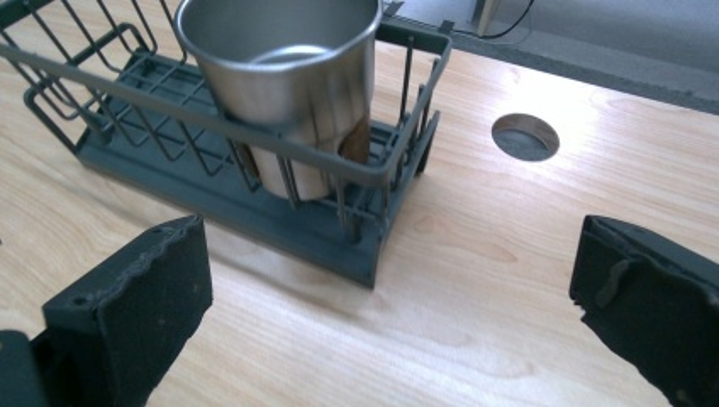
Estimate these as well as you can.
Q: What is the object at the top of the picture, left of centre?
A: It is a shiny metal cup.
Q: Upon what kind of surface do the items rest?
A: A light wood-grain tabletop
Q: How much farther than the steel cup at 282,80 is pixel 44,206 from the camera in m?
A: 0.127 m.
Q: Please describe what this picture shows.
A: A metal cup stands in a dark wire rack on a light wood-grain surface that has a round hole in it, with two black gripper fingers visible at the lower left and right.
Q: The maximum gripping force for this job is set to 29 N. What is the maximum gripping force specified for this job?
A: The maximum gripping force is 29 N.
